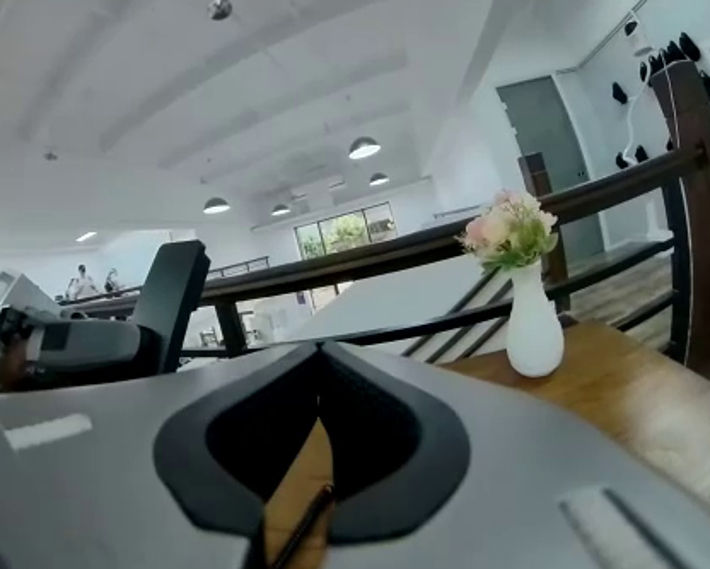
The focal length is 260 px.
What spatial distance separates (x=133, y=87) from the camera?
2.035m

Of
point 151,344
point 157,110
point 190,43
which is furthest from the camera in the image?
point 157,110

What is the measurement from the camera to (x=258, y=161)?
450.8 centimetres

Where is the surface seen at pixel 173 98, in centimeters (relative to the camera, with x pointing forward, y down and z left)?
(253.6, -257.5, 261.5)

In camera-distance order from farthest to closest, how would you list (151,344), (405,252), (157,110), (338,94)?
(338,94), (157,110), (405,252), (151,344)

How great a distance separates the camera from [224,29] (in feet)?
5.850

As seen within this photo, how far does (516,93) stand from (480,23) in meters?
1.762

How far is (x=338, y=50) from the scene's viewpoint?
8.673ft

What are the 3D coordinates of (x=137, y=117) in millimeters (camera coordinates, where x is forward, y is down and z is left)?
(2574, -2401, 3330)

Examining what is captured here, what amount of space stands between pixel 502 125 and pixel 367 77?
90.41 inches

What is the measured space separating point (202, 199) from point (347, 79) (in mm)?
3750

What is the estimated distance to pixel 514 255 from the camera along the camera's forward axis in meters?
0.396

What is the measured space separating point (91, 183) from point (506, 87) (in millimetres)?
6701

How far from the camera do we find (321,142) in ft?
14.706

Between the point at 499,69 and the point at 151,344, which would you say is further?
the point at 499,69

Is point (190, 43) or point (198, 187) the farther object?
point (198, 187)

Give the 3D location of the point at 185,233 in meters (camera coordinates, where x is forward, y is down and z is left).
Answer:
(4.593, -0.926, 3.487)

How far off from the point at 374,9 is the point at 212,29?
2.014 meters

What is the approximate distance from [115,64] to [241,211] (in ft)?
11.765

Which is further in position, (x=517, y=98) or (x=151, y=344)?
(x=517, y=98)

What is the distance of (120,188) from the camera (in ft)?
11.204

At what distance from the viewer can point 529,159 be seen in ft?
5.559

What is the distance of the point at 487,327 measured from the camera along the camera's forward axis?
6.607 feet
